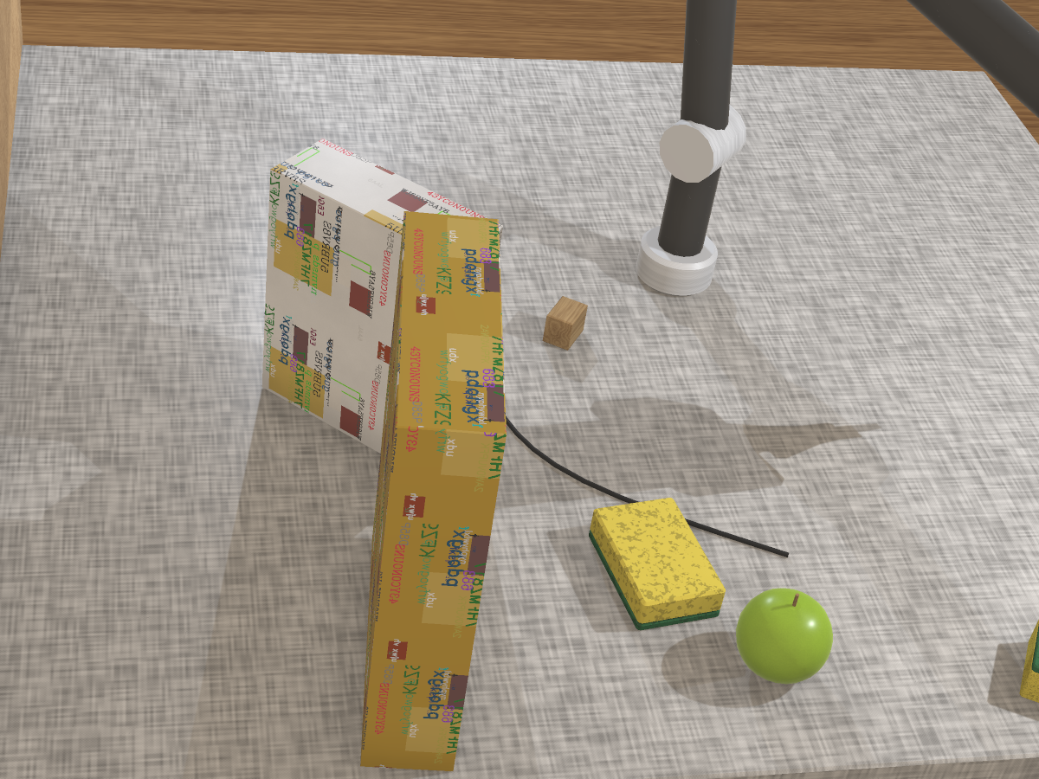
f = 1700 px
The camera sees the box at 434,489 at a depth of 3.0 feet.
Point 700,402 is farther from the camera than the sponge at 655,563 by 0.6 feet.
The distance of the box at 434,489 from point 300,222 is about 1.2 feet.
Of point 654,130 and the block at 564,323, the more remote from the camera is point 654,130.
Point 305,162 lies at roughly 4.0 feet from the camera.
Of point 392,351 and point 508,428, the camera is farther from point 508,428.
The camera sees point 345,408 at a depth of 4.2 feet.
